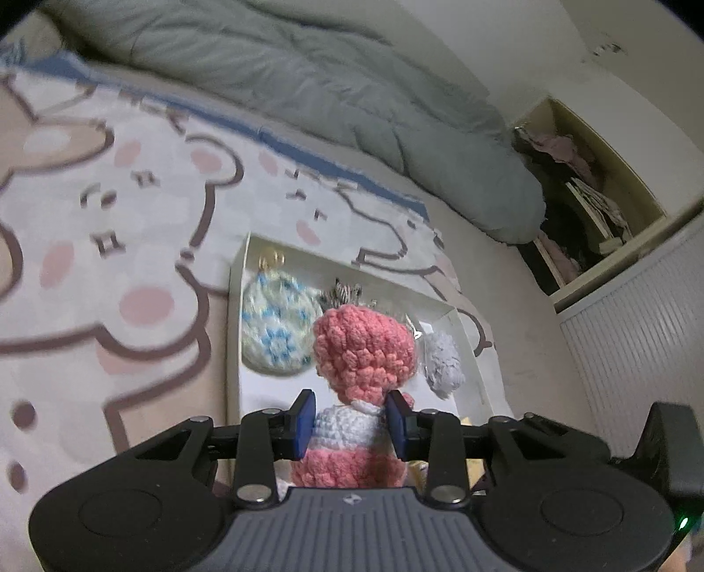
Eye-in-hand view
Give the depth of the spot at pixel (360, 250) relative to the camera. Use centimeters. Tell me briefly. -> Roughly 47.3 centimeters from the viewpoint.
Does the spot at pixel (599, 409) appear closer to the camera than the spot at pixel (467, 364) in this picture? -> no
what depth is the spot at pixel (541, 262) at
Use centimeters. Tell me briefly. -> 114.2 centimeters from the camera.
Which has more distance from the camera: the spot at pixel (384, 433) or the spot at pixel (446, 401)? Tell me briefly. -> The spot at pixel (446, 401) is deeper.
